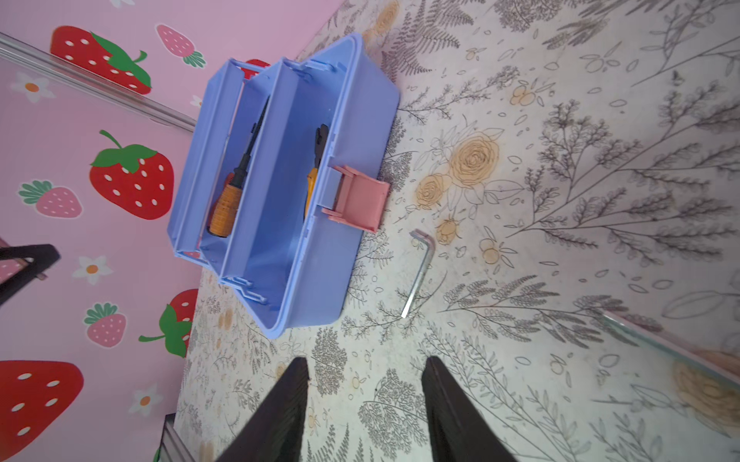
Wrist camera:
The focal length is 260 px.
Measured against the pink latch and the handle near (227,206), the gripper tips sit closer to the pink latch.
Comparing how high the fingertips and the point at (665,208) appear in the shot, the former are lower.
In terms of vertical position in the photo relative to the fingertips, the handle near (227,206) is further up.
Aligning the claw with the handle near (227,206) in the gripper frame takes 0.171 m left and 0.040 m down.
